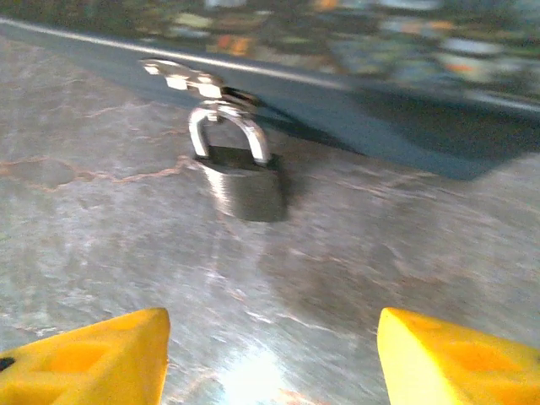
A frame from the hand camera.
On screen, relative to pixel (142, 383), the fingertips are higher.
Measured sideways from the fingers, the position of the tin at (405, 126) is 0.03 m right.
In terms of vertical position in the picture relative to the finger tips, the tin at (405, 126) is further up.
